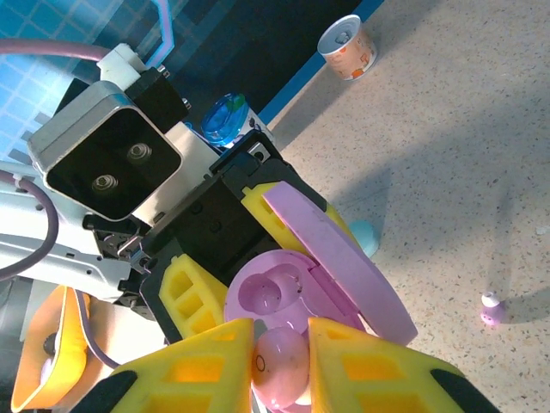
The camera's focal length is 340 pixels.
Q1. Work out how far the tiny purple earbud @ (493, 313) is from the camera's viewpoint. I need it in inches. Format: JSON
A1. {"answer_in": 10.6}

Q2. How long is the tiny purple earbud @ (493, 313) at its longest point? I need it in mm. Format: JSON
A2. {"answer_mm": 27}

